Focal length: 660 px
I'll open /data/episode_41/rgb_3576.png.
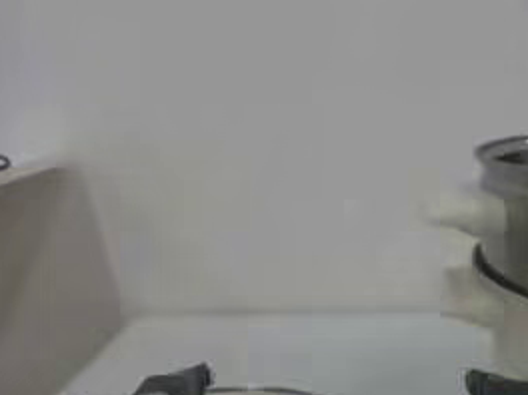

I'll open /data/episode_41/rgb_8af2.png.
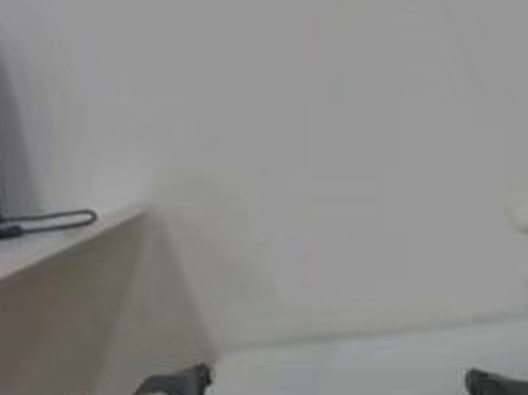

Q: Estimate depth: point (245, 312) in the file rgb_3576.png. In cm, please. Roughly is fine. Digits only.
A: 80
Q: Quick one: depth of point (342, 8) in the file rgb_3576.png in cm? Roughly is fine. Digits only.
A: 72
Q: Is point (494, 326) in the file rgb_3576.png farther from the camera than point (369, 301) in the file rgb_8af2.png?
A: no
